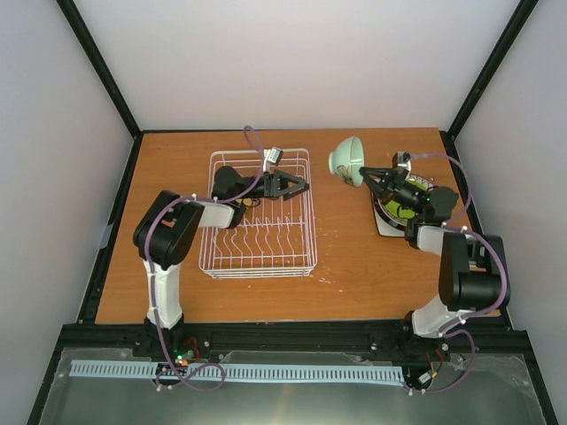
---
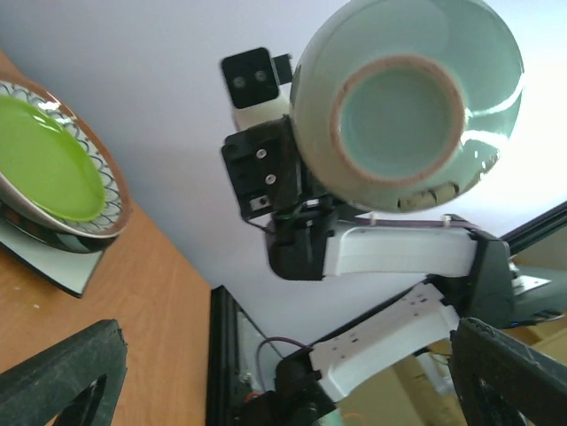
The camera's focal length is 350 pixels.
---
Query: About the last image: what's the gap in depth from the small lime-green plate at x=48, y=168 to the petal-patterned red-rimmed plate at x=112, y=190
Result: about 8.2 cm
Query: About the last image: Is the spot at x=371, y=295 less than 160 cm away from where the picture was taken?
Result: yes
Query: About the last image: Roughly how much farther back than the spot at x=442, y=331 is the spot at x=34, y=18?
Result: about 9.9 cm
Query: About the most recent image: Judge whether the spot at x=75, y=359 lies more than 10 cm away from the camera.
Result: no
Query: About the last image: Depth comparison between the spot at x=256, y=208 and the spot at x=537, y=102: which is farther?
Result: the spot at x=537, y=102
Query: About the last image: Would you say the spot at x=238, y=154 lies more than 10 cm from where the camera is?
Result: yes
